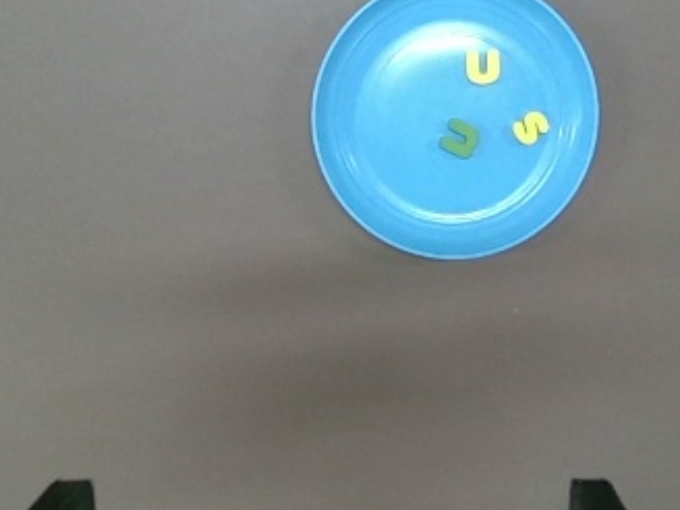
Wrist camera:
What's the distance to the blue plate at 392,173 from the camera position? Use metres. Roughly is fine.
0.57 metres

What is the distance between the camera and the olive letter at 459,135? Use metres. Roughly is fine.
0.56 metres

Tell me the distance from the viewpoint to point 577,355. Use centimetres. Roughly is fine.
60 centimetres

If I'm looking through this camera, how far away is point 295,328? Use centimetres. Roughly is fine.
61 centimetres

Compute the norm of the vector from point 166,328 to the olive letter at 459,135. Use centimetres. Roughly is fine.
26 centimetres

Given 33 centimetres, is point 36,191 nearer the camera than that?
nope

